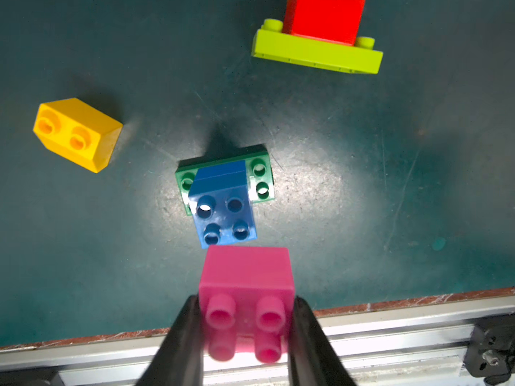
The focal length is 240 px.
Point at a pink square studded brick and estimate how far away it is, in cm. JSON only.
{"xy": [246, 276], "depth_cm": 8.0}
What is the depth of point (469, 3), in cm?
13.8
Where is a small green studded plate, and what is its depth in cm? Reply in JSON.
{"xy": [260, 175], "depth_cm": 16.0}
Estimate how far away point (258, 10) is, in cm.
13.7
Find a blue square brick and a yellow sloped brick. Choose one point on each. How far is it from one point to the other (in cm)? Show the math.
Blue square brick: pixel (223, 208), depth ≈ 13.3 cm
Yellow sloped brick: pixel (81, 134), depth ≈ 13.3 cm
Difference in the image plane ≈ 8.7 cm
Depth difference = 13.3 − 13.3 = 0.0 cm
Distance = √(difference in the image plane² + depth difference²) = √(8.7² + 0.0²) = 8.7 cm
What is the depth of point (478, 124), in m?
0.162
